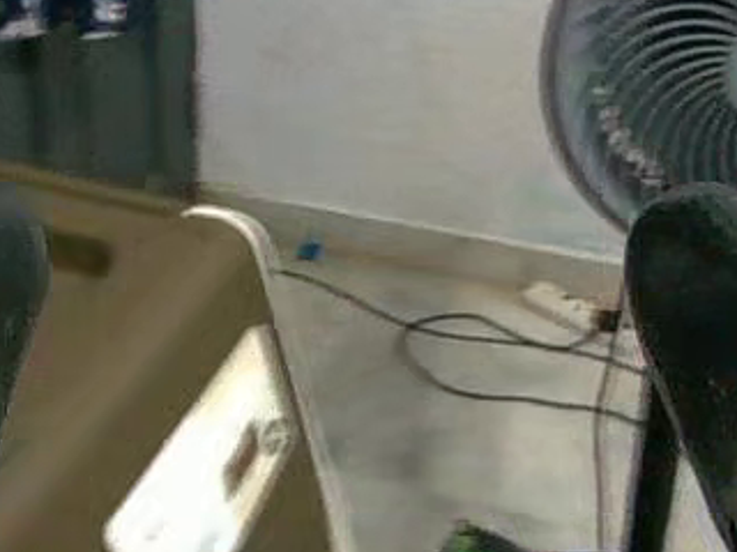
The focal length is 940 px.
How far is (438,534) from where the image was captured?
1.09m

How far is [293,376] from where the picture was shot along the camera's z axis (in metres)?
0.36

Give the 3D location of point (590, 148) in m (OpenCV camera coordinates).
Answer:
(0.135, -0.079, 0.586)

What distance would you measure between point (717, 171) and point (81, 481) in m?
0.46

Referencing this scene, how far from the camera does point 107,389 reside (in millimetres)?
260

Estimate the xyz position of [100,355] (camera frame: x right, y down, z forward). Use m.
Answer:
(-0.079, 0.023, 0.271)

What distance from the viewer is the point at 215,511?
0.969ft

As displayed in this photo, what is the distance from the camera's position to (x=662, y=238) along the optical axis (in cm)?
9.9

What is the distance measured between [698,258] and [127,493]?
19.9cm

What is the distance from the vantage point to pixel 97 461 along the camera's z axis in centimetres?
24.6

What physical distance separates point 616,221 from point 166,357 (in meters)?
0.39

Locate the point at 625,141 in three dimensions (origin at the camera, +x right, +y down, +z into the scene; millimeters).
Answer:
(157, -84, 587)

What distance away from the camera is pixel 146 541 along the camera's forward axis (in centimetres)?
25.9

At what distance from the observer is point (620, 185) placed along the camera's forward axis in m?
0.59

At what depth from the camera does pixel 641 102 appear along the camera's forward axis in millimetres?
578

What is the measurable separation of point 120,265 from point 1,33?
68.7cm
